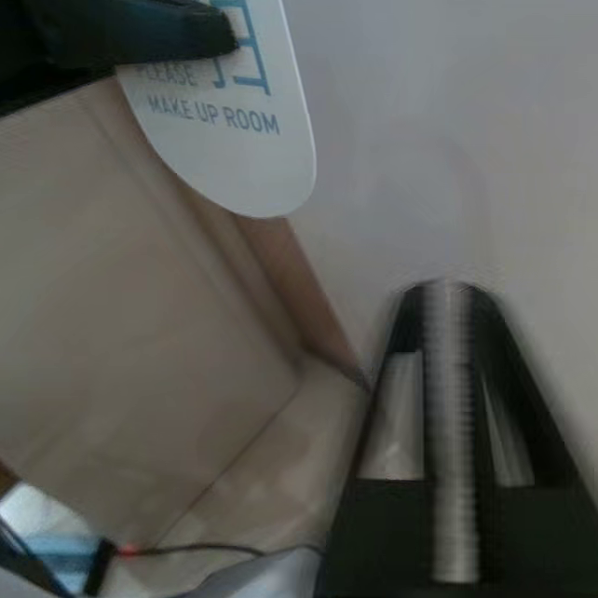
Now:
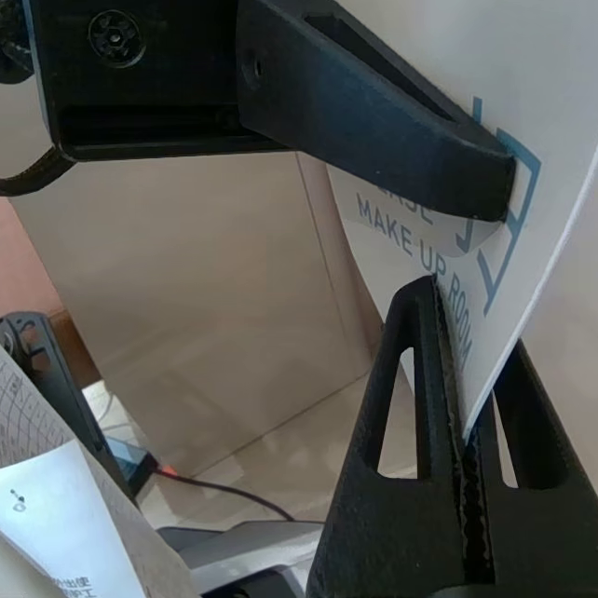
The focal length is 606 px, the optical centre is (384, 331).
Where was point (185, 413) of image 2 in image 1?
[125, 486]
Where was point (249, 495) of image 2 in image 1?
[216, 545]
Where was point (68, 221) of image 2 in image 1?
out of view
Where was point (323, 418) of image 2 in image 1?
[268, 446]
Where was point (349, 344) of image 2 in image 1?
[271, 366]
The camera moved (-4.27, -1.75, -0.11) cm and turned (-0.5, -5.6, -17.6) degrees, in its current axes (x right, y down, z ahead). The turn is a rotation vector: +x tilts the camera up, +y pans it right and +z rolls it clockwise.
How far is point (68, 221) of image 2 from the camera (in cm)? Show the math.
Match in image 1: out of view, so can't triangulate
Depth by eye ≈ 73.5 cm
